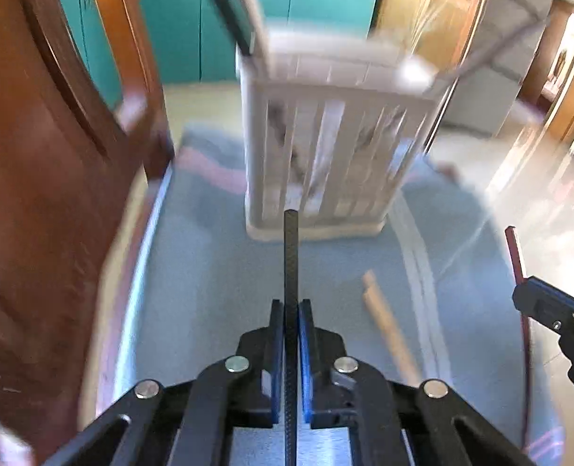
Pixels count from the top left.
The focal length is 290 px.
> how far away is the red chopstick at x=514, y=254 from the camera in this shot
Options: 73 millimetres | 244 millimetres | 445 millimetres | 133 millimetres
133 millimetres
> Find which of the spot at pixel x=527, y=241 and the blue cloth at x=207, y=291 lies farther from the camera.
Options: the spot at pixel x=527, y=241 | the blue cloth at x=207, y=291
the spot at pixel x=527, y=241
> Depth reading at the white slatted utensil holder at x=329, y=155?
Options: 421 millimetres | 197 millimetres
197 millimetres
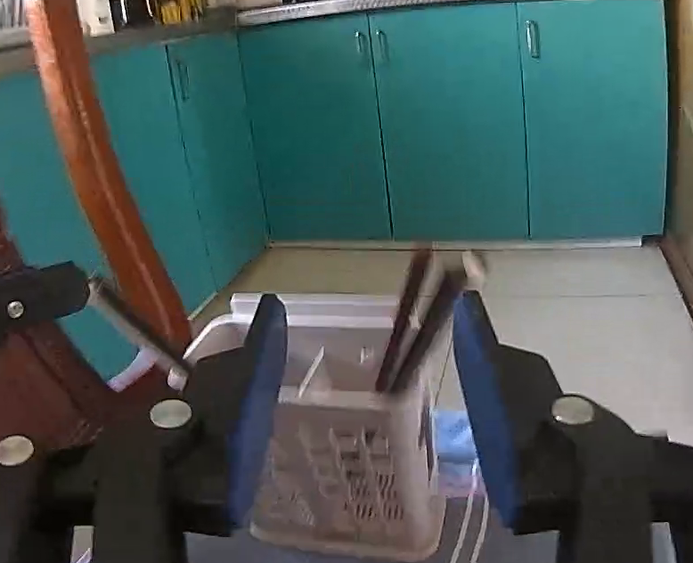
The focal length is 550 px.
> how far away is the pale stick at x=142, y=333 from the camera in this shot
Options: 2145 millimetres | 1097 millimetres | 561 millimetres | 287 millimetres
287 millimetres
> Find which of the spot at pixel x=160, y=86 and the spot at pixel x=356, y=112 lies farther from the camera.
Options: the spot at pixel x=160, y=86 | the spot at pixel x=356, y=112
the spot at pixel x=356, y=112
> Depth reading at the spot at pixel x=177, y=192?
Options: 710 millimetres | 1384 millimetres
1384 millimetres
